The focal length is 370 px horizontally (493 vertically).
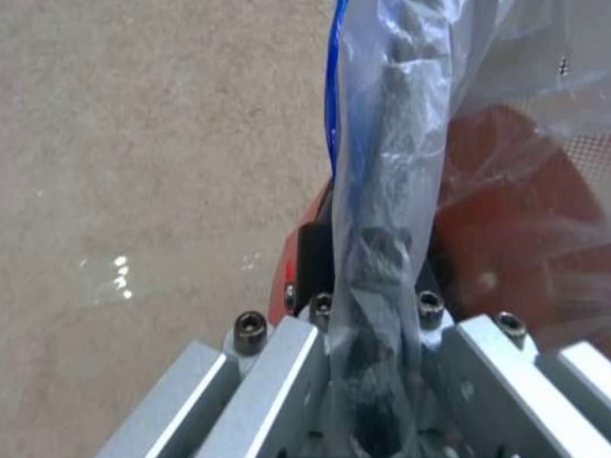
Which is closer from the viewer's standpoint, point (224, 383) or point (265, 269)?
point (224, 383)

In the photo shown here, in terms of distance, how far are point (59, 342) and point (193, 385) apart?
398mm

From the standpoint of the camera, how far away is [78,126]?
1.530 ft

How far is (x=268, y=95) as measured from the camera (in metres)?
0.545

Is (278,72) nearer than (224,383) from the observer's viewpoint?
No

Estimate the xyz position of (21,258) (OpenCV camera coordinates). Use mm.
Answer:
(-304, 24, 408)

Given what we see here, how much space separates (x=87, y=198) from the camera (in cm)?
44.3

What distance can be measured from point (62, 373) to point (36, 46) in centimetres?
32.0

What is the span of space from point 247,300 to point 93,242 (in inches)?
7.13

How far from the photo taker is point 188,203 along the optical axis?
46.8cm

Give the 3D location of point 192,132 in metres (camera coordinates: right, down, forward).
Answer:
(-0.150, -0.097, 0.500)

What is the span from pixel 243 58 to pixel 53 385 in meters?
0.389

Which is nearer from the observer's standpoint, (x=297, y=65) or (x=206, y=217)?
(x=206, y=217)

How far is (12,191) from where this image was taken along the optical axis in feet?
1.399

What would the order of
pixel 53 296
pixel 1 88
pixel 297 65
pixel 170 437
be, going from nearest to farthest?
pixel 170 437
pixel 53 296
pixel 1 88
pixel 297 65

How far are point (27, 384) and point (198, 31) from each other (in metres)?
0.395

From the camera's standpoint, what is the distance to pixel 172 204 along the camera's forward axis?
1.520ft

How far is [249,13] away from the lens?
58.4 cm

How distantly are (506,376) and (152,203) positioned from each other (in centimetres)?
45.0

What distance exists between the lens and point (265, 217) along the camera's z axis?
0.486 meters

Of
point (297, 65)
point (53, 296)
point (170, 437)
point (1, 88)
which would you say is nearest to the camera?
point (170, 437)

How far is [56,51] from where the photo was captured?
49.0 cm

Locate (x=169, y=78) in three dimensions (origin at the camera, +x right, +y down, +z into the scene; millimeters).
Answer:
(-187, -157, 516)
